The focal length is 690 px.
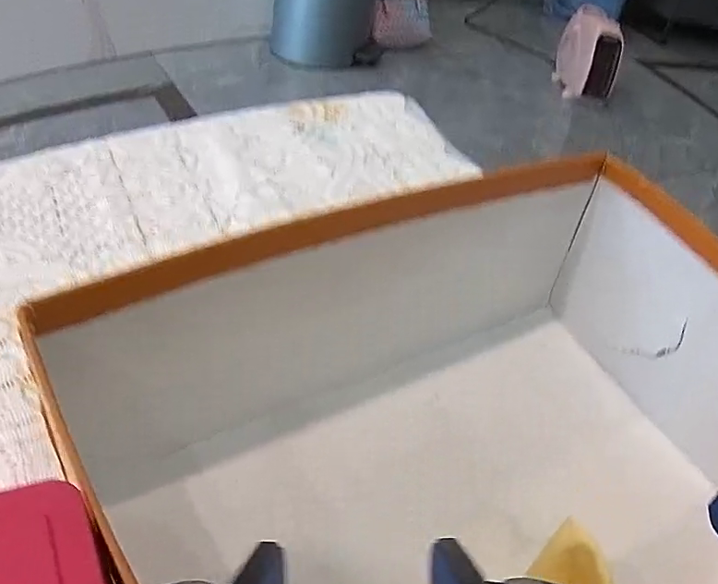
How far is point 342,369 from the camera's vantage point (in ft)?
1.05

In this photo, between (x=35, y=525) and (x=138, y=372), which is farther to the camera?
(x=138, y=372)

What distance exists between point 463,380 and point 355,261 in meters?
0.10

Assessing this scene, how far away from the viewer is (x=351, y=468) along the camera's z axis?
295 mm

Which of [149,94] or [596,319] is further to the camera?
[149,94]

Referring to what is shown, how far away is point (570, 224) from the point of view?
358 mm

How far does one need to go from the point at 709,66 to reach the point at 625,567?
8.435 feet

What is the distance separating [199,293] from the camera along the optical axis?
24.1 cm

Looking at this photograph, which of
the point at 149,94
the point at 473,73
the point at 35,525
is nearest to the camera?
the point at 35,525

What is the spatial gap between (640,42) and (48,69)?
196.1cm

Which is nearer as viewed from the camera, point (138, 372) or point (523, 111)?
point (138, 372)

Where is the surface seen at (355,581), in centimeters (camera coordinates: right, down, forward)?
(-0.1, 11.3, 25.5)

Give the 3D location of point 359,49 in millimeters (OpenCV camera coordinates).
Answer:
(1, -602, 1640)

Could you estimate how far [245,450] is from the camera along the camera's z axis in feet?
0.96

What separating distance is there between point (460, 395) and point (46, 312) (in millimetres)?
205

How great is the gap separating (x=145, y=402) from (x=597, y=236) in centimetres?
24.3

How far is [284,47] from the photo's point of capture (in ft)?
5.26

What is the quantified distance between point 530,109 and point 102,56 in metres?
1.02

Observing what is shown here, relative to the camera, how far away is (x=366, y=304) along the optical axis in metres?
0.30

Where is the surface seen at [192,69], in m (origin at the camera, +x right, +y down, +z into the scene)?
(-0.382, -0.524, 1.520)

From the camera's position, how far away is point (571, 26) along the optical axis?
1694mm

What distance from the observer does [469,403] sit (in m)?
0.33

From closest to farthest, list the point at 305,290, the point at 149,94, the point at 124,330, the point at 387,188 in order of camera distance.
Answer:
the point at 124,330 < the point at 305,290 < the point at 387,188 < the point at 149,94
